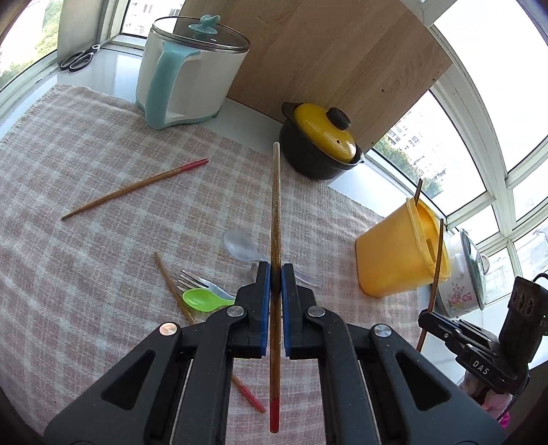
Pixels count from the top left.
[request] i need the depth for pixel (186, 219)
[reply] Roughly 0.247 m.
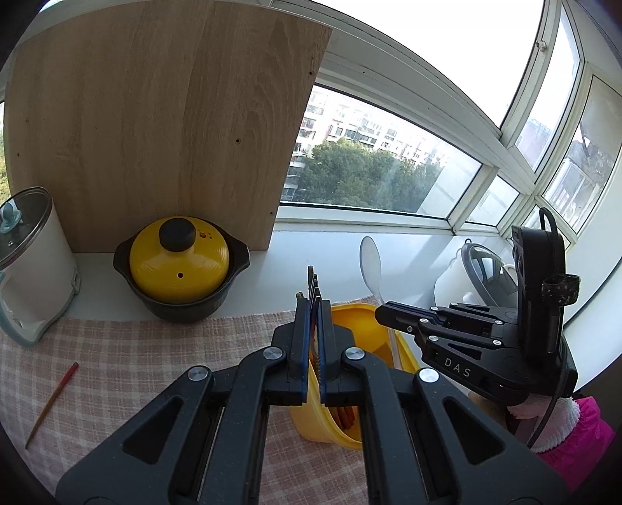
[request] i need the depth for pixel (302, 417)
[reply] Roughly 0.210 m.
